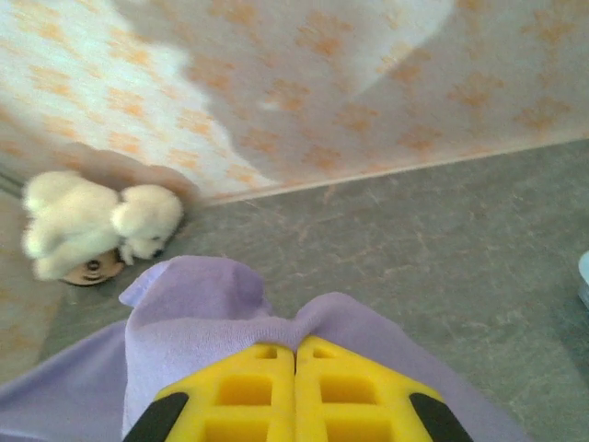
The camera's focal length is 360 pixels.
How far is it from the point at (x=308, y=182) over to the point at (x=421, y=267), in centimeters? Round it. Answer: They're about 22 cm apart.
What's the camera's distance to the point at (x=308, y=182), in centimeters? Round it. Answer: Close to 57 cm.
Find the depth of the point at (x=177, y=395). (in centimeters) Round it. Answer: Depth: 6 cm.
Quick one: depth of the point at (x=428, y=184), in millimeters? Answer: I'd estimate 489 mm.
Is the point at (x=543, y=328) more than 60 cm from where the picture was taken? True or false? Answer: false
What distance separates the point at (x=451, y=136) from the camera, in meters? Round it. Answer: Estimated at 0.47 m.
